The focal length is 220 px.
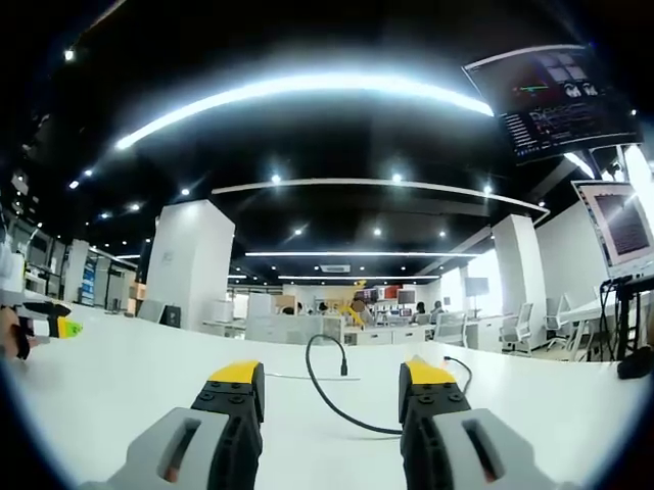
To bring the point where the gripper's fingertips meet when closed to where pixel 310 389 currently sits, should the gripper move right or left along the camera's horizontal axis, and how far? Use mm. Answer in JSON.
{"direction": "left", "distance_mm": 50}

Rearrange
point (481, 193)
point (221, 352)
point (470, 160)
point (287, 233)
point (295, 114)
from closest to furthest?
point (221, 352), point (295, 114), point (470, 160), point (481, 193), point (287, 233)

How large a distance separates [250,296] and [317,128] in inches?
83.07

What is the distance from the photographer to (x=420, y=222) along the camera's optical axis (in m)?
4.011

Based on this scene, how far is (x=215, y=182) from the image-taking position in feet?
9.595

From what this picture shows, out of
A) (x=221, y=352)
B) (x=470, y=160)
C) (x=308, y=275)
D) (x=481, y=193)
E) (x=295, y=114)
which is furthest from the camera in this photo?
(x=308, y=275)

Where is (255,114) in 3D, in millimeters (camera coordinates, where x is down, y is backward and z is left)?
(-1573, -1892, 807)

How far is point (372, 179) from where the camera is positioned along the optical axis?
274.2 cm

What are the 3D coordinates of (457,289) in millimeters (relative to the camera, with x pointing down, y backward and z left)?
(918, -5543, -3745)

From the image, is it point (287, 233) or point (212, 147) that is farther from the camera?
point (287, 233)

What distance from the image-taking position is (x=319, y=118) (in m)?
2.002

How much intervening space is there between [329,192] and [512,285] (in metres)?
3.626

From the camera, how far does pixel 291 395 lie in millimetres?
333

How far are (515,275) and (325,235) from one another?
401.1cm

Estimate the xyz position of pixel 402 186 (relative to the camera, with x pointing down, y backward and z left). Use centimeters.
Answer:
(-107.4, -298.2, -107.8)

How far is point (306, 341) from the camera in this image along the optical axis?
1090mm

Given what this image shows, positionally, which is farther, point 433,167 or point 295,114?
point 433,167

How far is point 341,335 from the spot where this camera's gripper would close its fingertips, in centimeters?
221.4

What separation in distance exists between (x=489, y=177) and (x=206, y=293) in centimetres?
452.9

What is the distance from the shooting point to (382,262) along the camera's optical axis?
541.0cm

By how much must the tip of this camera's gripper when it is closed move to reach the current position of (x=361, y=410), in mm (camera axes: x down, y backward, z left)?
(179, -142, -37)

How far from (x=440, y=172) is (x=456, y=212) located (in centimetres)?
121.1

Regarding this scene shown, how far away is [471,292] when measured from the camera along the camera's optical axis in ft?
10.415

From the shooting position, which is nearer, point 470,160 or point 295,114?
point 295,114

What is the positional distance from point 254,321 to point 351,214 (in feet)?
10.362

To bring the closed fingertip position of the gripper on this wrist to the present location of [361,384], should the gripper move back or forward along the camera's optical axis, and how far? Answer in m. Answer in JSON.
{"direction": "forward", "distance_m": 0.280}

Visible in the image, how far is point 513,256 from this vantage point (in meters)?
2.804
